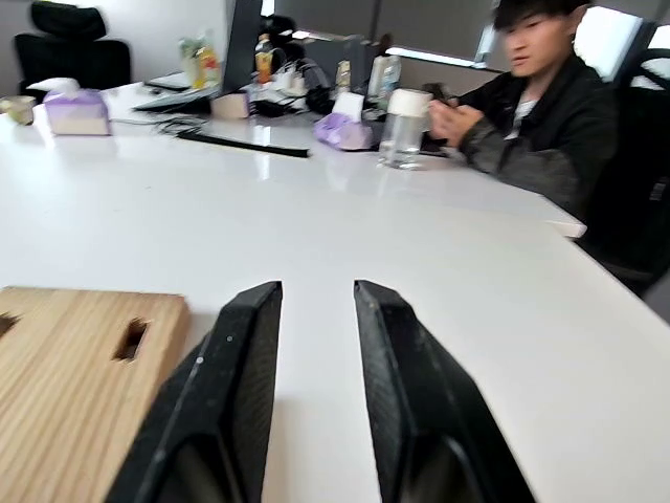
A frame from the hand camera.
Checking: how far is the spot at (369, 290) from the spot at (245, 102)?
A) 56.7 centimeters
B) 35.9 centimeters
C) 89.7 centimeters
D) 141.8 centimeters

C

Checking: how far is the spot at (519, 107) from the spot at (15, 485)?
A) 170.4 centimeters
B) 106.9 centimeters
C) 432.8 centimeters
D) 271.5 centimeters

B

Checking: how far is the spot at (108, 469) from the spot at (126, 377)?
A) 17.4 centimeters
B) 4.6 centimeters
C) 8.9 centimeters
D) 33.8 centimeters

B

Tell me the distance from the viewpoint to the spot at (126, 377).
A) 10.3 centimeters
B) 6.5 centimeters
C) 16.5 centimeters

C

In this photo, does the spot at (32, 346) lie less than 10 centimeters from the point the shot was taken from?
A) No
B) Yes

A

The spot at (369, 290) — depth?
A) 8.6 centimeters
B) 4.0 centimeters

A

